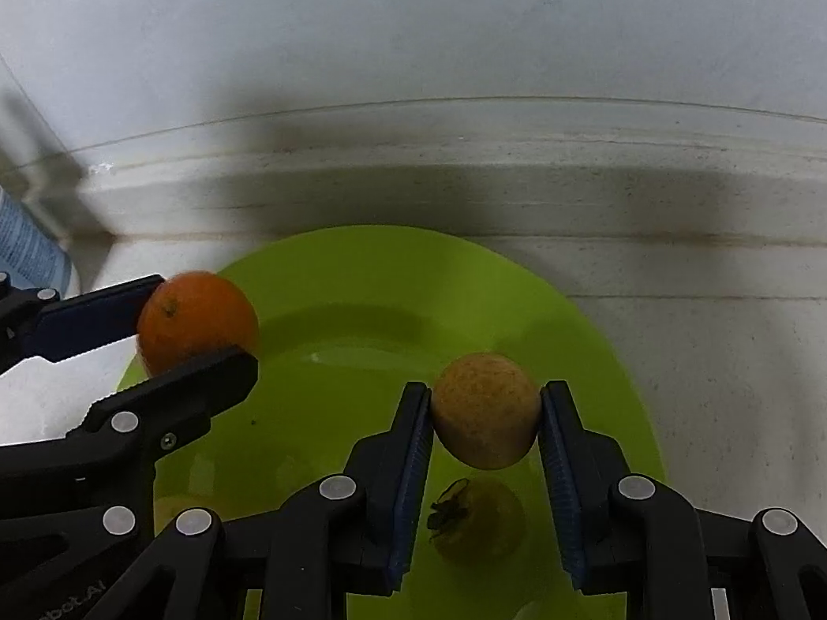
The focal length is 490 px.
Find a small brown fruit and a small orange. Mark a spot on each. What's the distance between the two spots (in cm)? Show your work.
Small brown fruit: pixel (484, 404), depth ~ 10.7 cm
Small orange: pixel (195, 315), depth ~ 12.6 cm
Offset in the image plane ~ 8.8 cm
Depth offset = 12.6 - 10.7 = 1.9 cm
Distance = sqrt(offset in the image plane**2 + depth offset**2) = sqrt(8.8**2 + 1.9**2) = 9.0 cm
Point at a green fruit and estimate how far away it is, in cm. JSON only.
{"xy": [476, 521], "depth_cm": 12.6}
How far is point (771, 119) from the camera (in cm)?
16.3
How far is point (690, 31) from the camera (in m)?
0.139
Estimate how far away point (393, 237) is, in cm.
19.5
